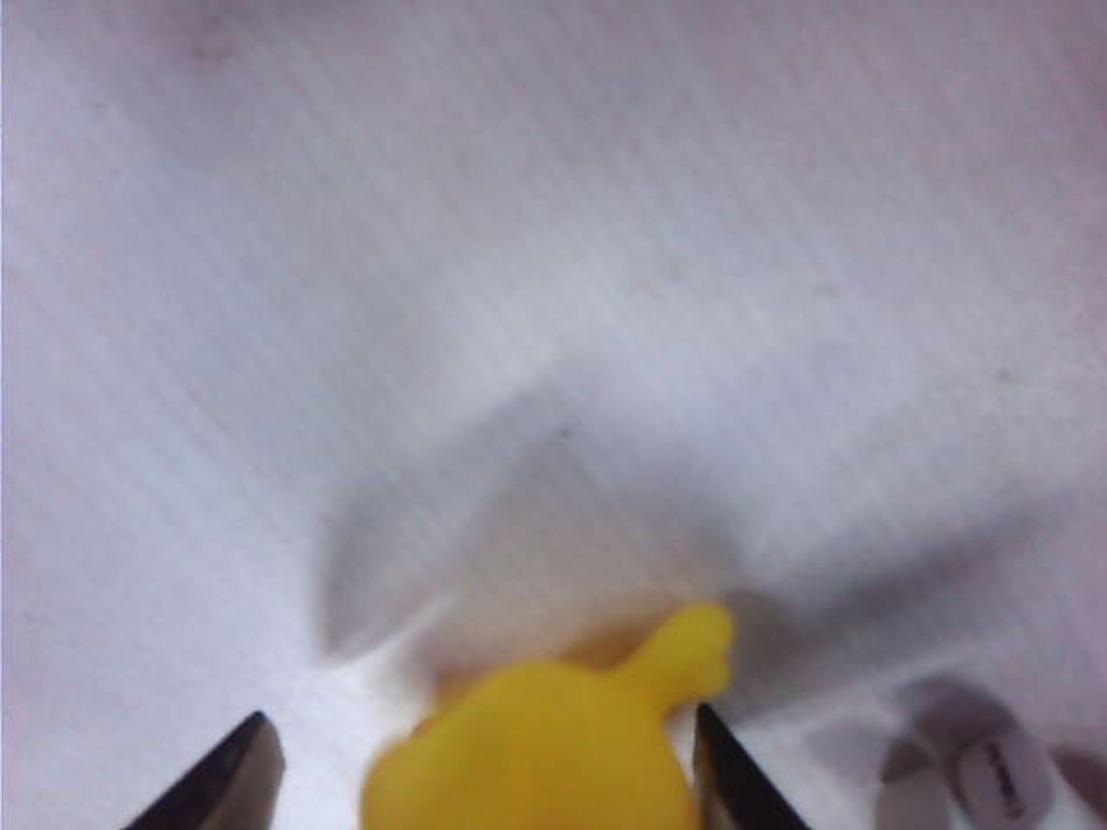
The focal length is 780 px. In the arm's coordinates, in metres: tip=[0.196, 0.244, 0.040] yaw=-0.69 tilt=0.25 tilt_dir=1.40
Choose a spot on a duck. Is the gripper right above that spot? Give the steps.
Duck: pixel (545, 754)
Spot straight below the gripper: (489, 718)
Error right in the picture ~ 0.008 m
Error up in the picture ~ 0.004 m
Picture right, in the arm's axes = (cos(yaw), sin(yaw)) = (cos(-0.69), sin(-0.69)) = (0.771, -0.637)
Picture up, in the arm's axes = (-sin(yaw), cos(yaw)) = (0.637, 0.771)
Move = error right * picture right + error up * picture up = 0.008 * (0.771, -0.637) + 0.004 * (0.637, 0.771) = (0.009, -0.002) m
New position = tip + move = (0.196, 0.244) + (0.009, -0.002) = (0.205, 0.242) m
Distance to move = sqrt(0.009**2 + (-0.002)**2) = 0.009 m
Lined up (within 0.02 m)? 0.009 < 0.02, so yes
